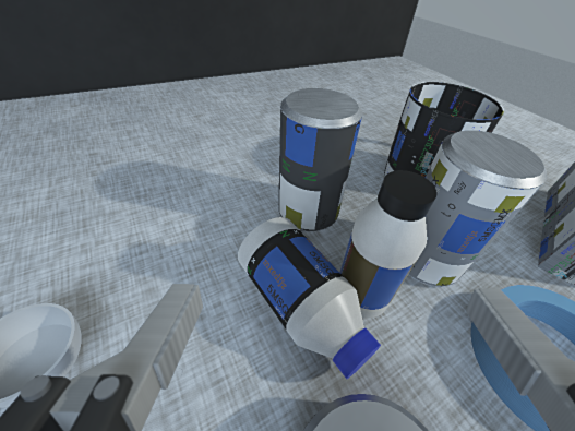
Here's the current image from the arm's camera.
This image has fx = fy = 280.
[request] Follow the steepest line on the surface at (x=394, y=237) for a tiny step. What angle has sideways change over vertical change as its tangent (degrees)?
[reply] Around 24 deg
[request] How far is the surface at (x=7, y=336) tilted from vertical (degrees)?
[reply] Around 18 deg
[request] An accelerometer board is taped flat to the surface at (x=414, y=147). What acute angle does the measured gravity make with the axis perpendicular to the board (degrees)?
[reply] Around 89 deg
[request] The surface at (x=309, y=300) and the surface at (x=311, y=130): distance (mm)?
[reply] Around 118 millimetres
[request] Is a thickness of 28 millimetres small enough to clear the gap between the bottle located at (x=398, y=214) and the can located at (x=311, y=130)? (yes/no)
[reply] Yes
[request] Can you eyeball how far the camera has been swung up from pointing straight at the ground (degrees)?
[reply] Around 44 deg
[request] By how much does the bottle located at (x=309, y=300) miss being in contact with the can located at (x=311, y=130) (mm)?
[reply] Around 22 millimetres
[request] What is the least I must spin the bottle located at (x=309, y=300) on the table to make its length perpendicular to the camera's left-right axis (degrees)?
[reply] Around 37 deg
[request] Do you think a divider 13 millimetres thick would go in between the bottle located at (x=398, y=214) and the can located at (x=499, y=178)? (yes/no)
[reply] Yes
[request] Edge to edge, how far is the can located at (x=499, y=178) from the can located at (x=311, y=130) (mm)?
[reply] Around 61 millimetres
